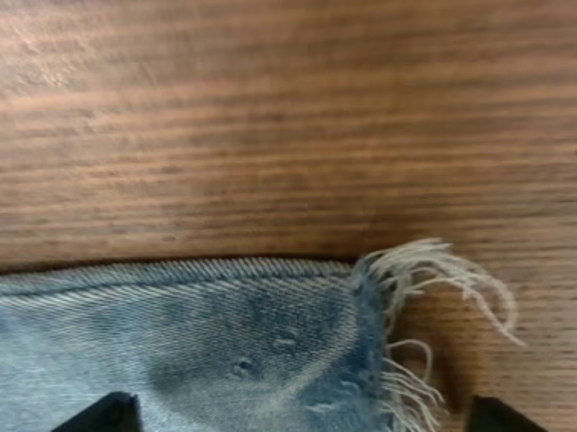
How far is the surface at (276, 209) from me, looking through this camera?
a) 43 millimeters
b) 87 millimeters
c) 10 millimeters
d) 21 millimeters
b) 87 millimeters
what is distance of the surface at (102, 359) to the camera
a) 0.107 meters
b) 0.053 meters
a) 0.107 meters
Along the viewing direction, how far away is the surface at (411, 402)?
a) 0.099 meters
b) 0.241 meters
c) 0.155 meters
a) 0.099 meters
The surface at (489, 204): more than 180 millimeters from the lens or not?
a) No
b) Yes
a) No
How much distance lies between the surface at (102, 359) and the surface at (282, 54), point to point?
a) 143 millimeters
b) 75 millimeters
b) 75 millimeters
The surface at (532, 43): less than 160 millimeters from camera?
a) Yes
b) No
a) Yes
